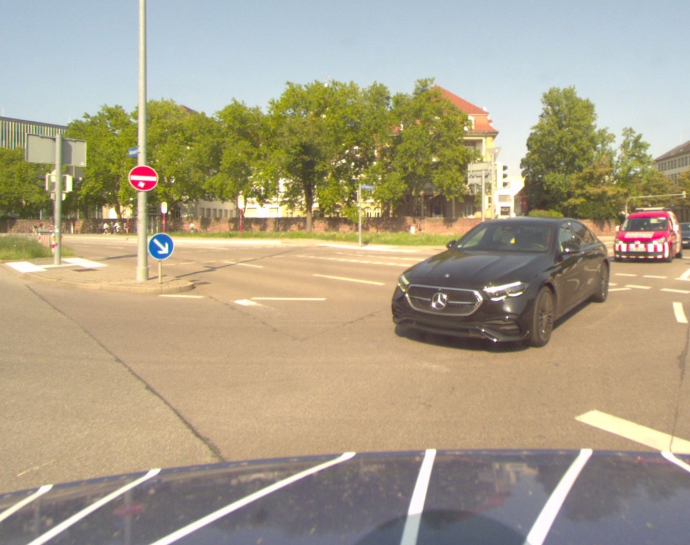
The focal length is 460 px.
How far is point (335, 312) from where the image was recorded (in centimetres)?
830

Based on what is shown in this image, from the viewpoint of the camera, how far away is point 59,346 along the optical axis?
7.24 m

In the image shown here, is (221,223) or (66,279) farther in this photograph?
(221,223)

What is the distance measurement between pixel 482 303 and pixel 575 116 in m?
68.5

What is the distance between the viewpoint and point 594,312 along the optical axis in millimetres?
7104

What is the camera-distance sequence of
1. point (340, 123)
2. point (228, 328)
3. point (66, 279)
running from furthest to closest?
point (340, 123) > point (66, 279) > point (228, 328)

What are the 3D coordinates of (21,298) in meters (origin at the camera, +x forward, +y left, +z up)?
(11.86, 6.92, -0.47)

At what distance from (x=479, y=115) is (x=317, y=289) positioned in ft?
207

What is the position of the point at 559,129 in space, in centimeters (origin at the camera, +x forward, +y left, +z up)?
(6214, -3210, 2115)

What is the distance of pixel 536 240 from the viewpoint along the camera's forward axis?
8.04 meters

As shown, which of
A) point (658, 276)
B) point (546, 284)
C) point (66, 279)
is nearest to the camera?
point (546, 284)

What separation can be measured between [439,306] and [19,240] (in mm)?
27821

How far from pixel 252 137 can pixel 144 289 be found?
52.5 metres

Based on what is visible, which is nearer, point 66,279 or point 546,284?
point 546,284

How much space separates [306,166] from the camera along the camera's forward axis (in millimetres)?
37909

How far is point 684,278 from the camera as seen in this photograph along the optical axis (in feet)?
32.9

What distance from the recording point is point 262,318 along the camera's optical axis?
26.7 ft

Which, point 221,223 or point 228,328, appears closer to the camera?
point 228,328

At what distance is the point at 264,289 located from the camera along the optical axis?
11.5 meters

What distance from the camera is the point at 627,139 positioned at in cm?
5721

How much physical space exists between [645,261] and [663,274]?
478 centimetres

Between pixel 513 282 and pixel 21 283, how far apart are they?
14272 mm

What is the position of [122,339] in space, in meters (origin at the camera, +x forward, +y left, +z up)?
(7.38, 3.02, -0.90)
